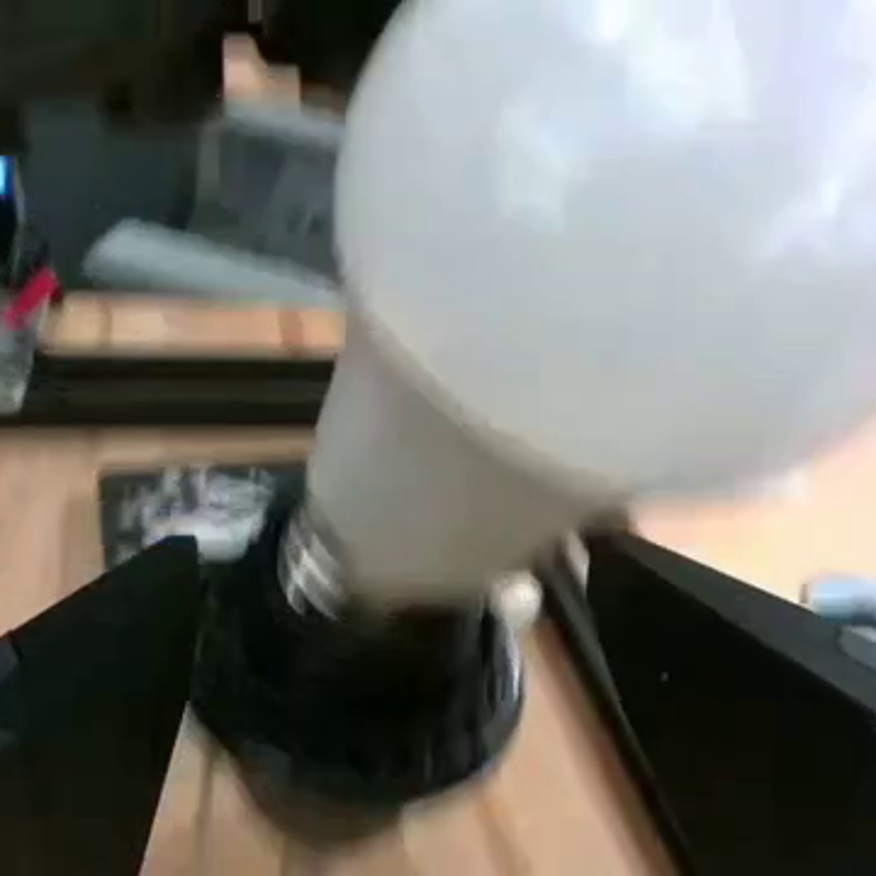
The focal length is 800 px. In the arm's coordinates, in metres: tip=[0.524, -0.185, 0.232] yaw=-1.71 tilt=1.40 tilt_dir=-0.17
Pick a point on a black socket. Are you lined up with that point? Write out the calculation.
Black socket: at (371, 682)
Where the gripper would land if lowered vertically: below the image
Gap right in the image ≈ -0.006 m
Gap up in the image ≈ -0.011 m (as if seen from straight overhead; perspective puts the point's pixel above the landing spot)
Image right, in the arm's axes = (cos(yaw), sin(yaw)) = (cos(-1.71), sin(-1.71)) = (-0.139, -0.990)
Image up, in the arm's axes = (-sin(yaw), cos(yaw)) = (0.990, -0.139)
Move = gap right * image right + gap up * image up = -0.006 * (-0.139, -0.990) + (-0.011) * (0.990, -0.139) = (-0.010, 0.007) m
Goal = tip + move = (0.524, -0.185) + (-0.010, 0.007) = (0.514, -0.178) m
Distance to move = sqrt((-0.010)^2 + 0.007^2) = 0.012 m
Lined up (within 0.02 m)? 0.012 < 0.02, so yes
